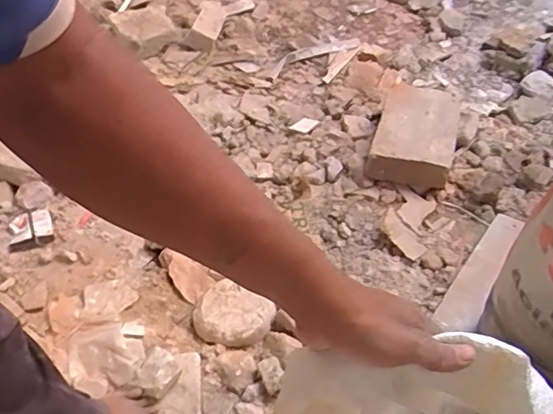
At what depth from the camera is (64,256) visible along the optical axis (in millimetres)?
1159

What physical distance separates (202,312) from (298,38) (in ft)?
3.140

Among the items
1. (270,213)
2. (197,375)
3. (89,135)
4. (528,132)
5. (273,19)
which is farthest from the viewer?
(273,19)

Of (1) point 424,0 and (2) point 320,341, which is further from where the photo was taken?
(1) point 424,0

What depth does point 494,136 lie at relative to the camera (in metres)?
1.235

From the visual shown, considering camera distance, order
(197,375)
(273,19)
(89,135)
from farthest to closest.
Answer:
1. (273,19)
2. (197,375)
3. (89,135)

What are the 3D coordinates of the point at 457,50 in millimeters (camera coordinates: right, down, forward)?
(502, -434, 1428)

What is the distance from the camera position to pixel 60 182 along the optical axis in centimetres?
32.7

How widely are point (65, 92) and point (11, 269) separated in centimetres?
99.7

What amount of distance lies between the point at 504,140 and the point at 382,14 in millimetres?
639

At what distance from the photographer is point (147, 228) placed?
0.344 meters

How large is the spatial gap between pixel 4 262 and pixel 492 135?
1.169 metres

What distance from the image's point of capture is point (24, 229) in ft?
4.010

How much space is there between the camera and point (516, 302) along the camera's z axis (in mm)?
627

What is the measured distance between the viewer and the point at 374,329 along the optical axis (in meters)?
0.357

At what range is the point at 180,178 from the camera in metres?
0.322

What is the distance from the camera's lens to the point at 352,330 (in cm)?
36.0

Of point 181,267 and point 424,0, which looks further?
point 424,0

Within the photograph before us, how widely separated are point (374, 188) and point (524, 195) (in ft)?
1.059

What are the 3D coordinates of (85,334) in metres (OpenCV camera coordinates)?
(-0.377, 0.253, 1.017)

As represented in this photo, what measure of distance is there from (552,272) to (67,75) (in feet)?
1.578

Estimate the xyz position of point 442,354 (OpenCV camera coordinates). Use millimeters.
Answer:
(123, 109, 380)

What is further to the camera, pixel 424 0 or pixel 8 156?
pixel 424 0
